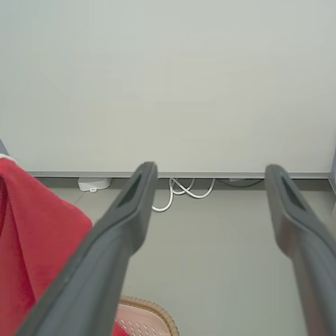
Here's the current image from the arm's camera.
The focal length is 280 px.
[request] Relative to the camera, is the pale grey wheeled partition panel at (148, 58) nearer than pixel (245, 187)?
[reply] yes
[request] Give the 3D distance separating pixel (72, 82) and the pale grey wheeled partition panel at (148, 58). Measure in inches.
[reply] approximately 8.1 inches
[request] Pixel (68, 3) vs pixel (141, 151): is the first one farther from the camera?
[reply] no
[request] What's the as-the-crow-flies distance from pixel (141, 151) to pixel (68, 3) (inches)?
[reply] approximately 14.7 inches
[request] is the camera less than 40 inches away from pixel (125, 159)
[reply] yes
